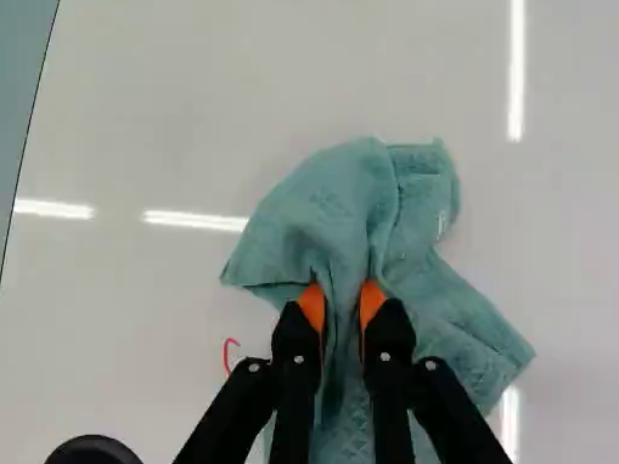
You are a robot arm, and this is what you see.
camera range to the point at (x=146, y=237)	0.235 meters
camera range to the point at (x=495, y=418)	0.185 meters
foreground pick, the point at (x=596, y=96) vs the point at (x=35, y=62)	the point at (x=596, y=96)
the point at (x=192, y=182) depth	0.238 meters
